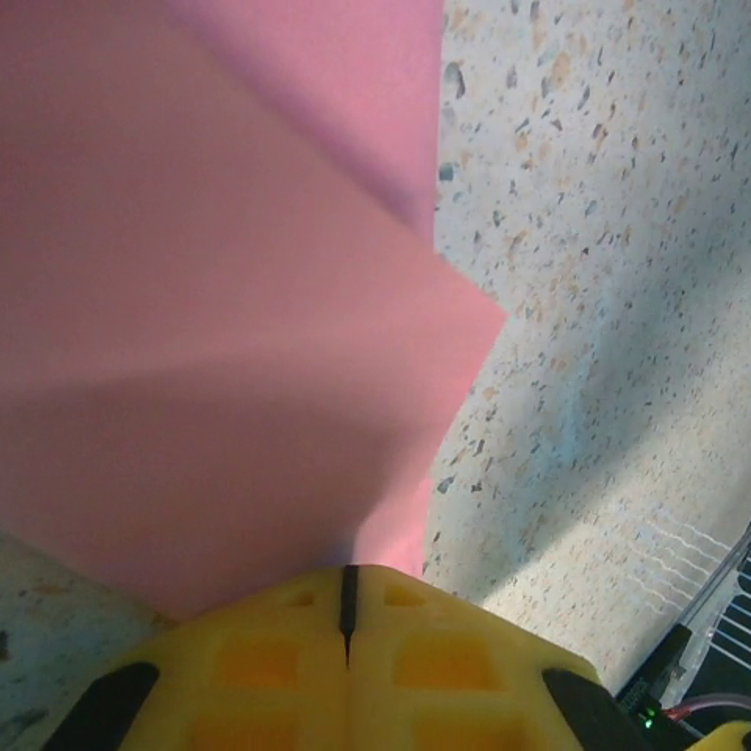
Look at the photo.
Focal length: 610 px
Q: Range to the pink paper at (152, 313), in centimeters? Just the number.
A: 5.5
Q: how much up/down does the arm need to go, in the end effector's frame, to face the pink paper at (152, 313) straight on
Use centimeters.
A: 5.3 up
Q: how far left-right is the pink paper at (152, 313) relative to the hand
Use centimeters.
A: 1.8 to the left
